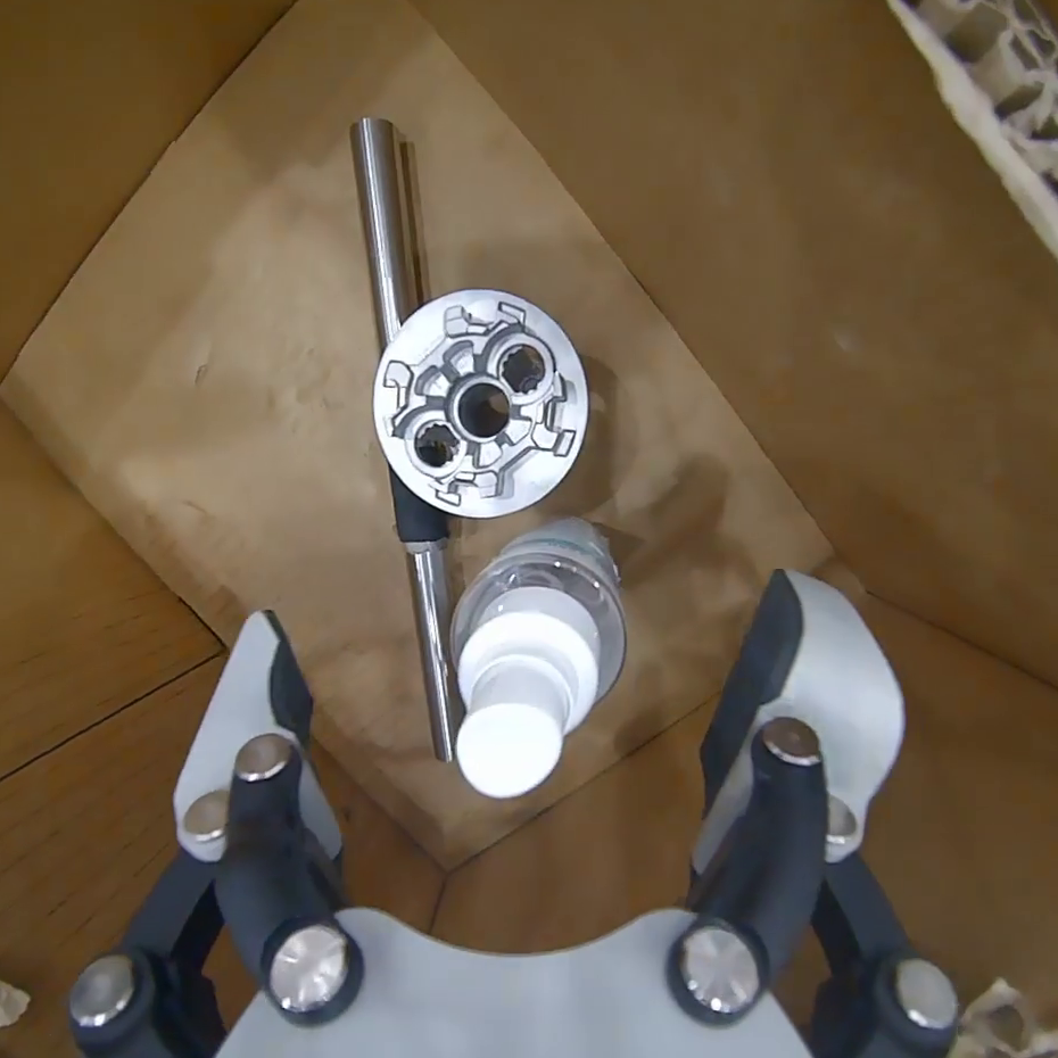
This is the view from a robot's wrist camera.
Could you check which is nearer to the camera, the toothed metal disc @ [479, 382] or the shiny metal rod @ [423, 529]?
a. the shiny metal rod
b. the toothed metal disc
b. the toothed metal disc
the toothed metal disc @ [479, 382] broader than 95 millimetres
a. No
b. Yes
a. No
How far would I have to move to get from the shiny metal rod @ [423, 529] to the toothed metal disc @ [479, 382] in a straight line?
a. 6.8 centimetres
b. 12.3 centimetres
a. 6.8 centimetres
